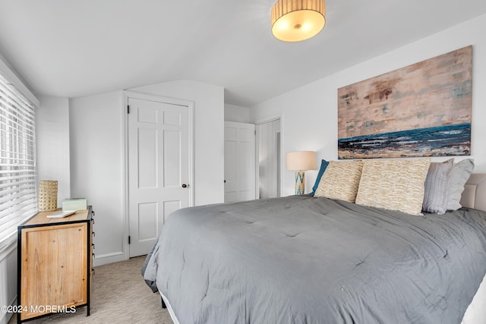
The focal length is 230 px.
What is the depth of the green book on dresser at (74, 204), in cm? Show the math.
Endpoints: (61, 204), (87, 204)
Actual size ≈ 23.7 cm
Size in the image = 87 - 61 = 26 px
Distance = focal length × actual size / size in the image = 230 × 23.7 / 26 = 209.7 cm
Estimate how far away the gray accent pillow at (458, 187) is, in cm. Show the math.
Endpoints: (466, 158), (449, 210)
Actual size ≈ 40.6 cm
Size in the image = √((466 - 449)² + (210 - 158)²) = 55 px
Distance = focal length × actual size / size in the image = 230 × 40.6 / 55 = 169.8 cm
